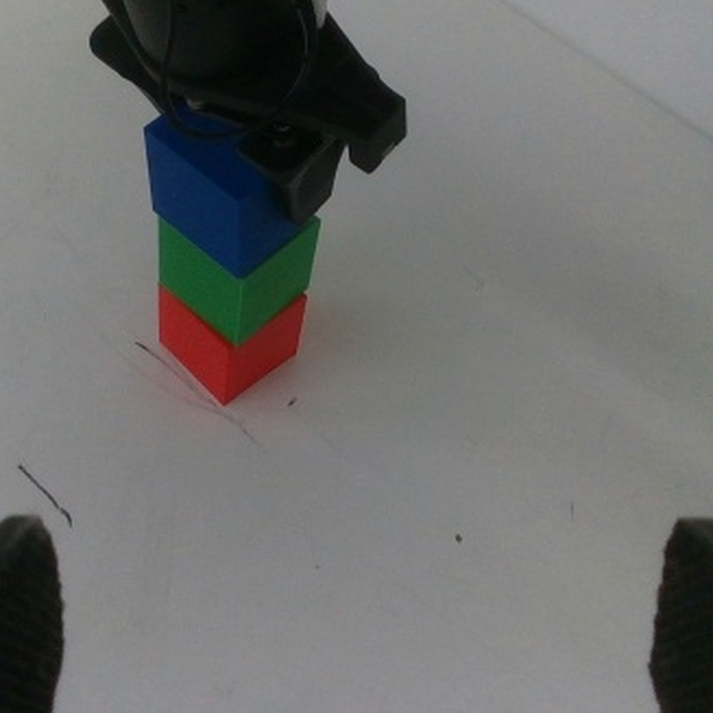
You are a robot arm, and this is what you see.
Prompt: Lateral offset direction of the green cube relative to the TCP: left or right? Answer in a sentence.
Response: From the hand's current position, the green cube is to the left.

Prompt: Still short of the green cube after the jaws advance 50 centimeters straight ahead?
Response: nope

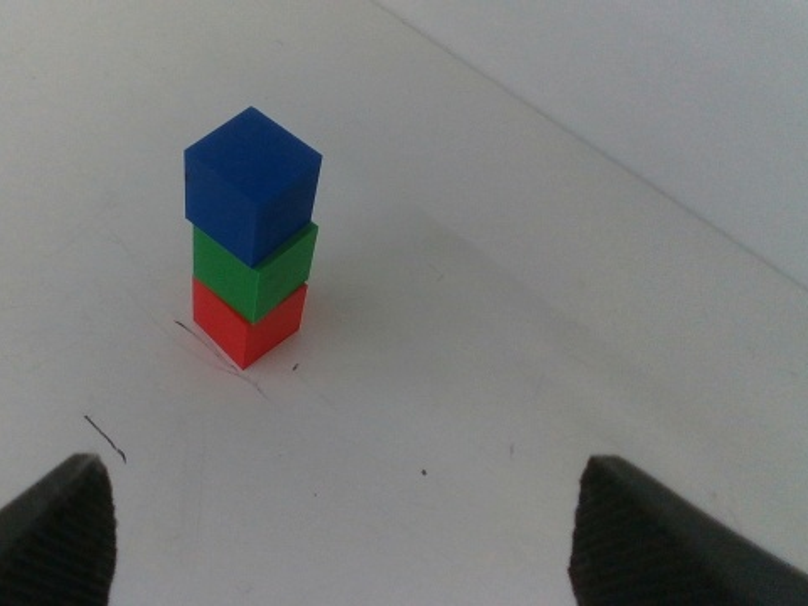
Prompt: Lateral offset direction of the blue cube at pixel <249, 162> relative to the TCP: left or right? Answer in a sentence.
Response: From the hand's current position, the blue cube at pixel <249, 162> is to the left.

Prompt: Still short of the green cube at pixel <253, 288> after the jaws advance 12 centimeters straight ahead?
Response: yep

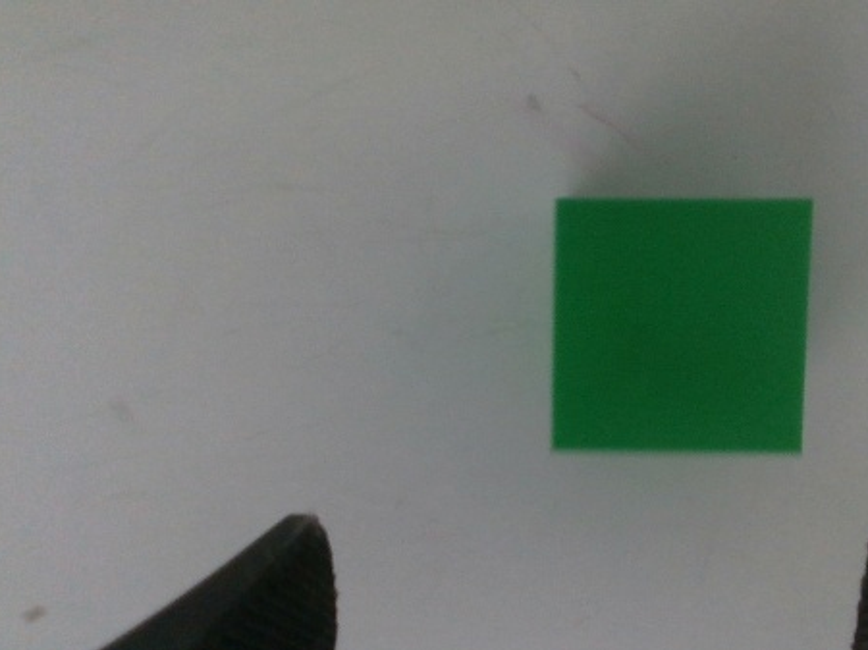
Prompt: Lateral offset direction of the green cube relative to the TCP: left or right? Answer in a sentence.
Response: From the hand's current position, the green cube is to the right.

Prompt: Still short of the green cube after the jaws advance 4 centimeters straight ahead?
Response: yep

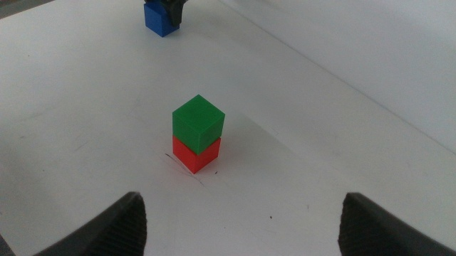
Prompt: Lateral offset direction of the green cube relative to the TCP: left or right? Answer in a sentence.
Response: From the hand's current position, the green cube is to the left.

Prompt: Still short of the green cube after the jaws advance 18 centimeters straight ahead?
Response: yep

